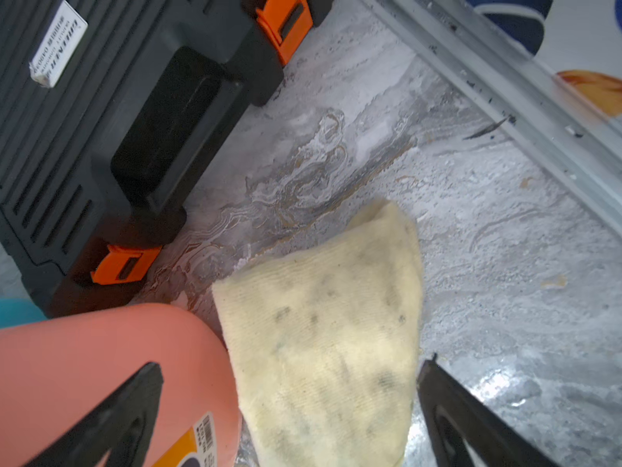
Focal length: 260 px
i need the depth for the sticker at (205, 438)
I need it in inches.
About 6.4 in

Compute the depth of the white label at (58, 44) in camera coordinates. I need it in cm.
About 18.3 cm

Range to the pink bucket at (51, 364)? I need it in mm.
About 114 mm

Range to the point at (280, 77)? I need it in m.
About 0.216 m

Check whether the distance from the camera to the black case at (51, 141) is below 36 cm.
Yes

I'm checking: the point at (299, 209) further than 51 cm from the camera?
No

